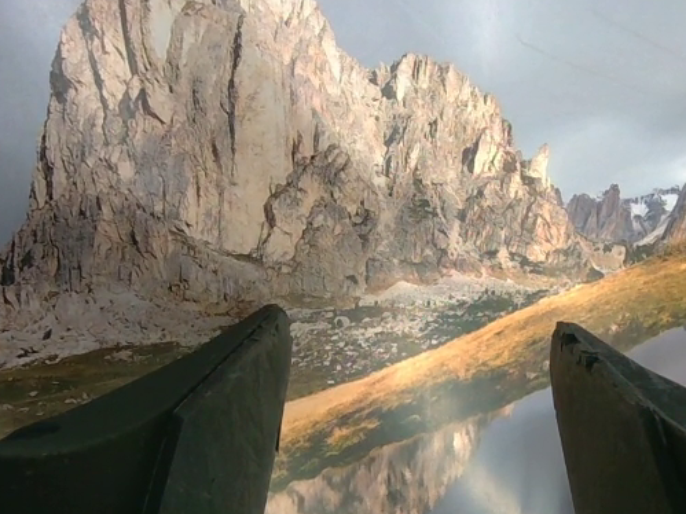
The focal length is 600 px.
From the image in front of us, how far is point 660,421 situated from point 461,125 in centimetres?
10.0

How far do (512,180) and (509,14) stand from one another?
0.047 m

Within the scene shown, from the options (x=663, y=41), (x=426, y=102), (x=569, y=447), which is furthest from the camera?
(x=663, y=41)

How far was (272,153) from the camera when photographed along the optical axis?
13.7cm

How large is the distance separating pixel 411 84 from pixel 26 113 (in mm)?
81

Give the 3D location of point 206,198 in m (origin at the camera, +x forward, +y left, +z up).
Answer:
(0.134, 0.029, 0.013)

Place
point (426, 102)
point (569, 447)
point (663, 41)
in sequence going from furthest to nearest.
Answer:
point (663, 41), point (426, 102), point (569, 447)

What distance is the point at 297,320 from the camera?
0.526 ft

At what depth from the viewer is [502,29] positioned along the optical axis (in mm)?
154

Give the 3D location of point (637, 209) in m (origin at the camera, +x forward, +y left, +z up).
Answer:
(0.206, -0.109, 0.018)

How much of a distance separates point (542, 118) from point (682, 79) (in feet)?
0.212

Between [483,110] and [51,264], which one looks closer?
[51,264]

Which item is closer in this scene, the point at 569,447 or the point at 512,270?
the point at 569,447

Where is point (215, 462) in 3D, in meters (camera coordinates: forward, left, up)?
(0.100, 0.020, -0.033)

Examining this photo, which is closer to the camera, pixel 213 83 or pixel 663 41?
pixel 213 83

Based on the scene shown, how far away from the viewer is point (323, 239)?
0.153m

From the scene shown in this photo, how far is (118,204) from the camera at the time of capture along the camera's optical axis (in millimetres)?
127

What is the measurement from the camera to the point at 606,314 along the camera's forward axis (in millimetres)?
226

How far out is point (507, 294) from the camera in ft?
0.634

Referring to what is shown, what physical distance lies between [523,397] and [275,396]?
123 mm

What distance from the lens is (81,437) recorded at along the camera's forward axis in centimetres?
7.7

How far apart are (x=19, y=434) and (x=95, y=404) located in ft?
0.052

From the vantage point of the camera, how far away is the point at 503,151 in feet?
0.547
